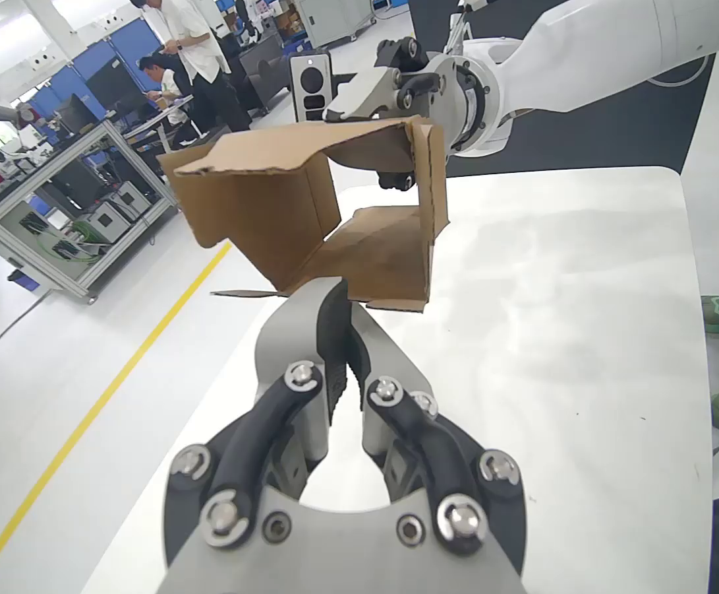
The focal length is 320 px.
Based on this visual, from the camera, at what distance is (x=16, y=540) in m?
1.203

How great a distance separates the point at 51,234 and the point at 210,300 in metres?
1.570

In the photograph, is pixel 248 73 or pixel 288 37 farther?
pixel 288 37

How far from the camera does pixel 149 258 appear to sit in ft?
8.227

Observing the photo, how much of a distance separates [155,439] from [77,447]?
22.04 inches

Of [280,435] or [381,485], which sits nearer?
[280,435]

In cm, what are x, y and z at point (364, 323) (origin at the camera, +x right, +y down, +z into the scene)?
(0.2, 1.0, 12.0)

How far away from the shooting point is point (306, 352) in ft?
0.314

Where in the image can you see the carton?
(300, 220)

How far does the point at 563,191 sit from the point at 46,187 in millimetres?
3598

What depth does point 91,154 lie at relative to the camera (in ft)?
9.192

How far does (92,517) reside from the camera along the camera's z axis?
1172mm

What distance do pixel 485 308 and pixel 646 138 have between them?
3.027 ft

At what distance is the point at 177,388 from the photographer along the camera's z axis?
147.5 centimetres

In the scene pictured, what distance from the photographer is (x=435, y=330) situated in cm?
42.7

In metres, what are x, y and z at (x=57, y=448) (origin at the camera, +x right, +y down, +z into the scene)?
(-1.622, 0.810, 1.484)

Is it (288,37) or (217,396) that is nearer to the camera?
(217,396)

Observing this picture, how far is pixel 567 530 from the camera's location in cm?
25.2
